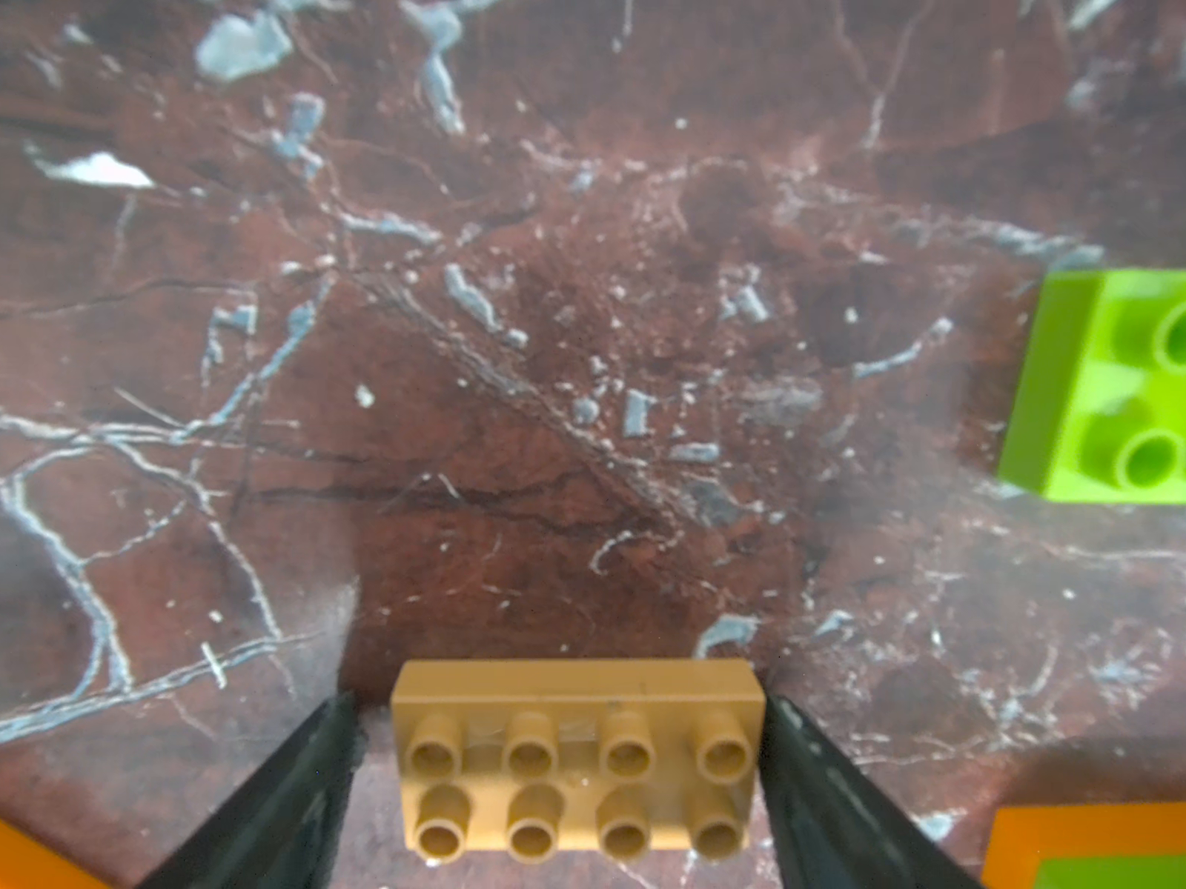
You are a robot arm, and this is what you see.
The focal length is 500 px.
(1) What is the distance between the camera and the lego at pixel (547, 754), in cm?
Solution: 8.5 cm.
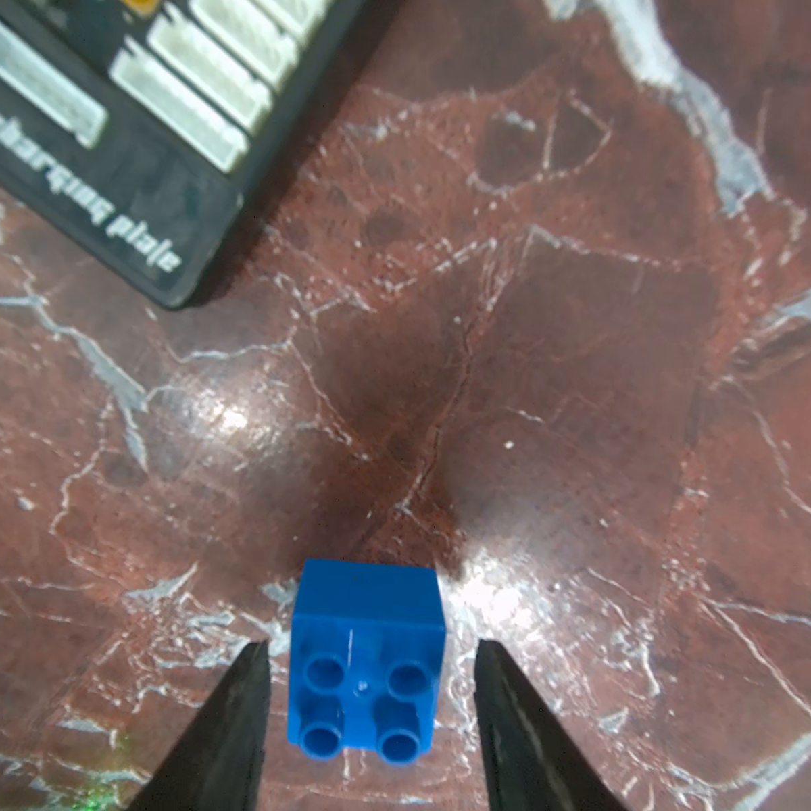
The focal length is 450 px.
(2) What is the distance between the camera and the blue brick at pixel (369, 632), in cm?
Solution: 9.0 cm.
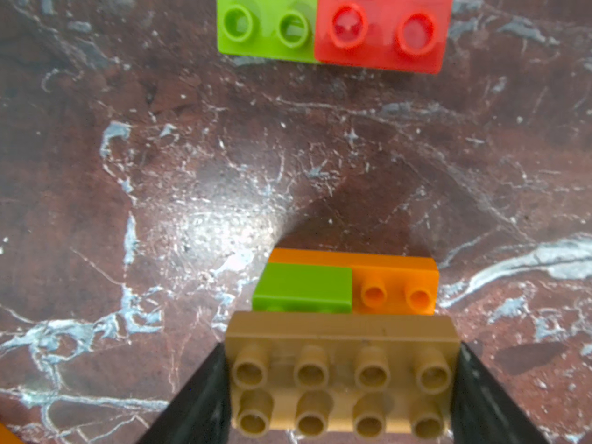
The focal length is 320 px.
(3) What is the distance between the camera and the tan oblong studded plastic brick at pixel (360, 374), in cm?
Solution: 8.3 cm.
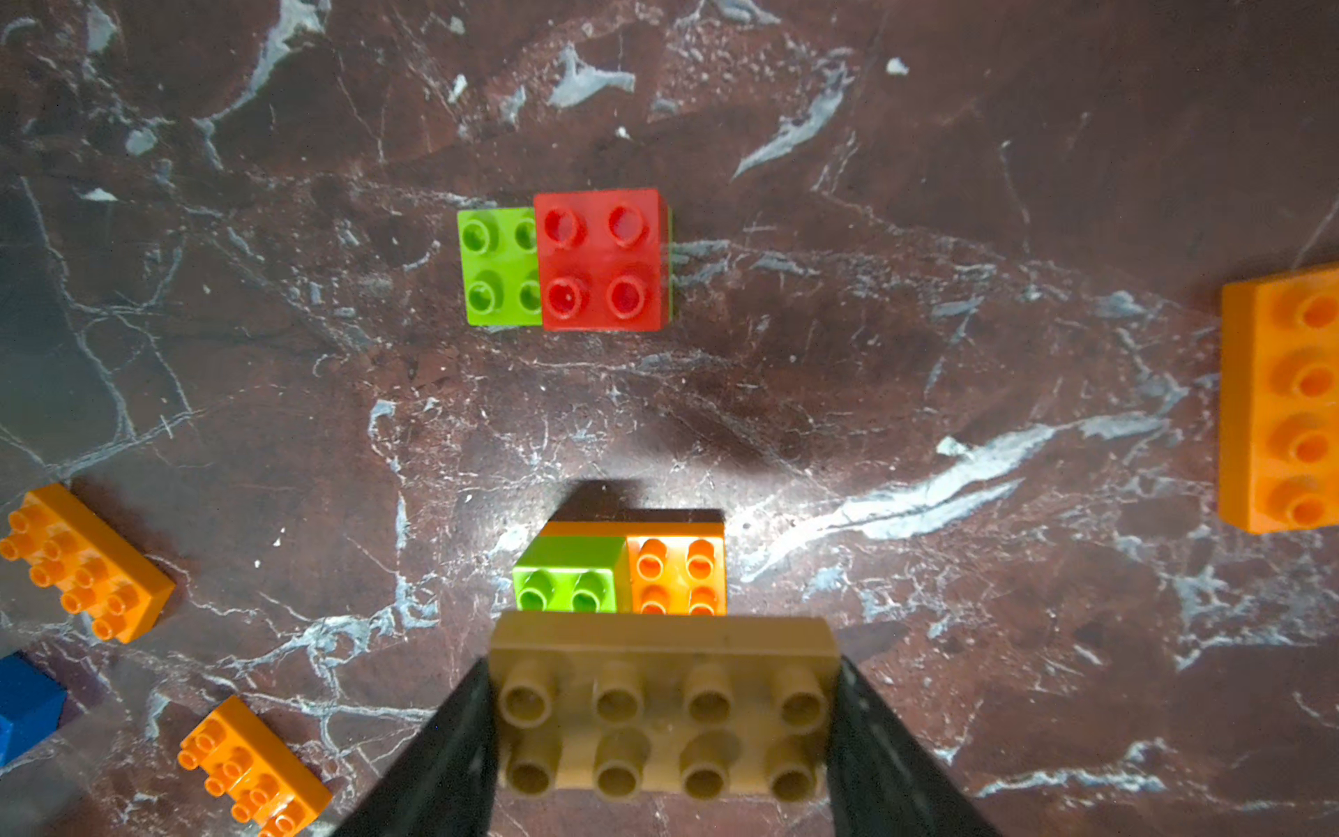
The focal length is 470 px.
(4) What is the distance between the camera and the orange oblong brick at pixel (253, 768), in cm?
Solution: 20.9 cm.
